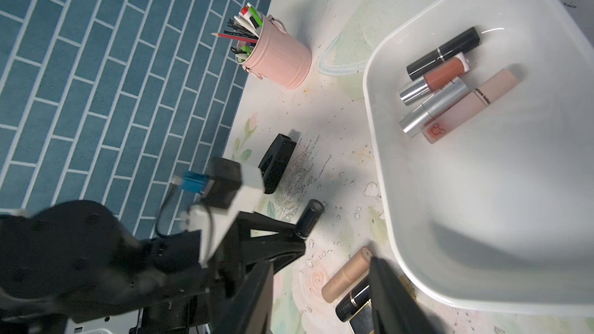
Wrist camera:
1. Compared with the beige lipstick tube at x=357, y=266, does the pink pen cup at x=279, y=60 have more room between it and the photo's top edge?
no
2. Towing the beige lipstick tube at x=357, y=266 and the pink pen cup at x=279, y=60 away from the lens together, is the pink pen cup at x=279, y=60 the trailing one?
no
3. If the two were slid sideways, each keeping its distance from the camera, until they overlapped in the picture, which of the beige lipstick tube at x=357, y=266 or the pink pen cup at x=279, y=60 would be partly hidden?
the pink pen cup
